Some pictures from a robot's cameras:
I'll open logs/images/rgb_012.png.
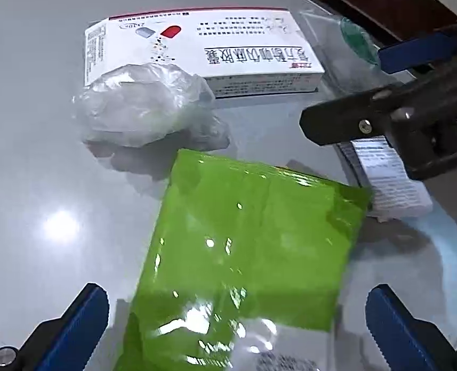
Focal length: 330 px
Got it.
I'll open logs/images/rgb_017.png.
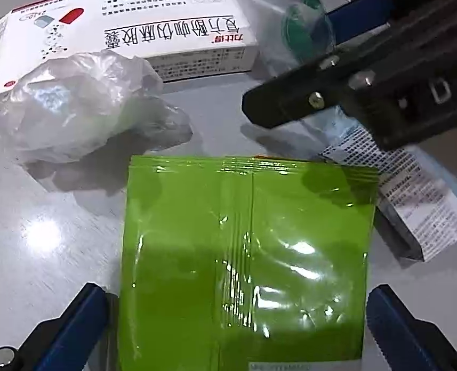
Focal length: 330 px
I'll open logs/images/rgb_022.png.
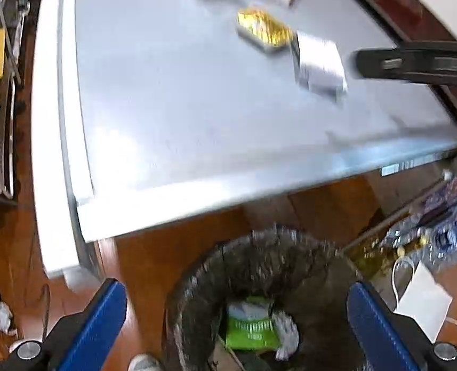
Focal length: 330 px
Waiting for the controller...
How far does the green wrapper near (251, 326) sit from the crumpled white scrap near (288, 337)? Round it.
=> The 3D distance between the crumpled white scrap near (288, 337) and the green wrapper near (251, 326) comes to 7 centimetres.
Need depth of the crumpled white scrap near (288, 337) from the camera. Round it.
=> The crumpled white scrap near (288, 337) has a depth from the camera of 52 centimetres.
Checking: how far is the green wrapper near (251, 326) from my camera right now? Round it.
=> From the look of it, the green wrapper near (251, 326) is 51 centimetres from the camera.
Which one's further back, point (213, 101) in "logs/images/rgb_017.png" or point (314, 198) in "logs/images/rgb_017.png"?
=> From the camera's viewpoint, the farther of point (213, 101) in "logs/images/rgb_017.png" and point (314, 198) in "logs/images/rgb_017.png" is point (213, 101) in "logs/images/rgb_017.png".
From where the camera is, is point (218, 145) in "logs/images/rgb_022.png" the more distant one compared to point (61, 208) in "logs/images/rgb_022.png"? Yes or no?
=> Yes
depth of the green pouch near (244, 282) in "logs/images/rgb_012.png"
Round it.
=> The depth of the green pouch near (244, 282) in "logs/images/rgb_012.png" is 12 centimetres.
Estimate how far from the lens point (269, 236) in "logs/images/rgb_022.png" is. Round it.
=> Seen from the camera, point (269, 236) in "logs/images/rgb_022.png" lies at a depth of 43 centimetres.
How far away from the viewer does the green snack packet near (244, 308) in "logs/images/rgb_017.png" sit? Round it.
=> The camera is separated from the green snack packet near (244, 308) in "logs/images/rgb_017.png" by 9 centimetres.
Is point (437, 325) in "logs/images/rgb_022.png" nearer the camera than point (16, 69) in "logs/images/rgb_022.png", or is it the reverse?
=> Between point (437, 325) in "logs/images/rgb_022.png" and point (16, 69) in "logs/images/rgb_022.png", the lens is nearest to point (437, 325) in "logs/images/rgb_022.png".
